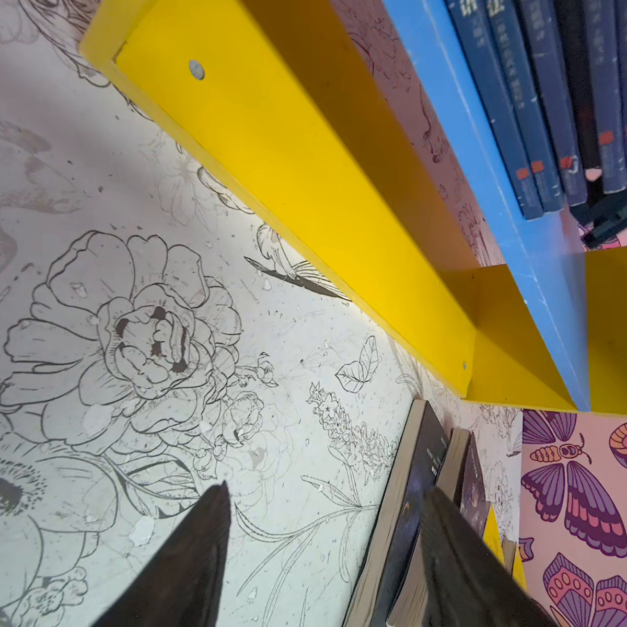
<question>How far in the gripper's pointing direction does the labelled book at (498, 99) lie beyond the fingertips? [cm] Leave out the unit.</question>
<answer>11</answer>
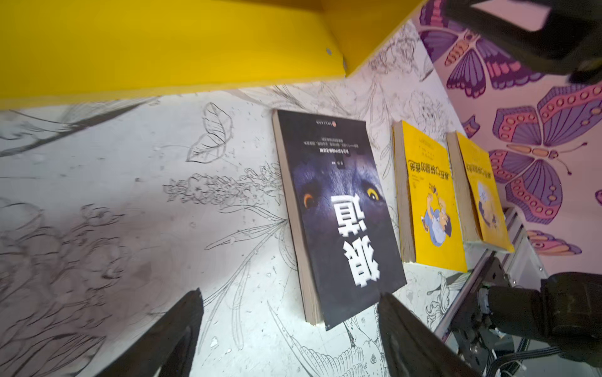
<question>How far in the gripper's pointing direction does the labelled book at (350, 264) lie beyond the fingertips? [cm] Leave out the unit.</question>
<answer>10</answer>
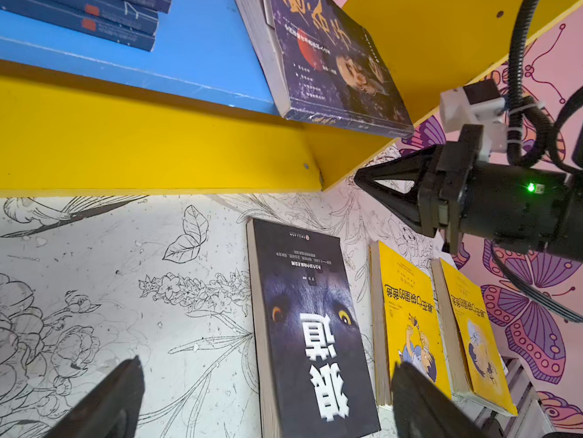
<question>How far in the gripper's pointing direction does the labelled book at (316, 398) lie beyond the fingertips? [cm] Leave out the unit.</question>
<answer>12</answer>
